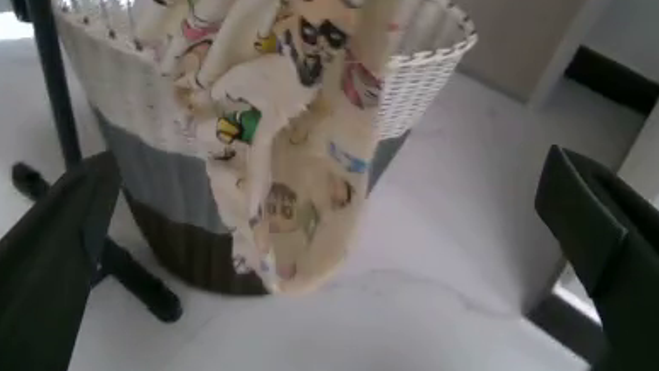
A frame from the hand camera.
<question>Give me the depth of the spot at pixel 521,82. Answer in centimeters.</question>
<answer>140.1 cm</answer>
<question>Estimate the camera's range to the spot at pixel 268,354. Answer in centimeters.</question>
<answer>84.2 cm</answer>
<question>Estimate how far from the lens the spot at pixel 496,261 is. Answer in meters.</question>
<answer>1.063 m</answer>
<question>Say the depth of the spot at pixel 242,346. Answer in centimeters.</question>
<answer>84.0 cm</answer>
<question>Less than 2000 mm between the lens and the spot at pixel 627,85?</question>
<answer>yes</answer>
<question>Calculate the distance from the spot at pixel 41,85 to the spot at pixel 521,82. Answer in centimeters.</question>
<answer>110.6 cm</answer>
